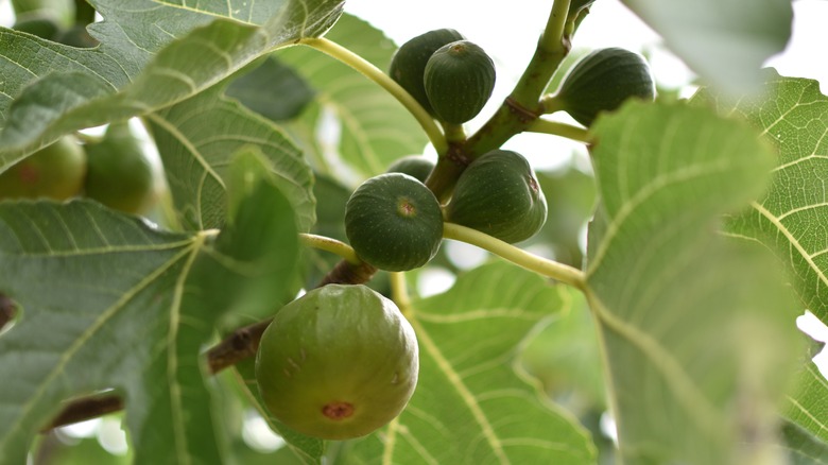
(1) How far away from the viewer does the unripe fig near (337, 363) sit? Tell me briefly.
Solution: Maybe 39.2 centimeters.
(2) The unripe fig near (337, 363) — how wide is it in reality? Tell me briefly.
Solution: Somewhere near 4.4 centimeters.
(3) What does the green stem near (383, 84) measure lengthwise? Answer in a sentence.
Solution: That's around 5.3 centimeters.
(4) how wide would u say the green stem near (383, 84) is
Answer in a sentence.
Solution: I'd estimate 0.4 centimeters.
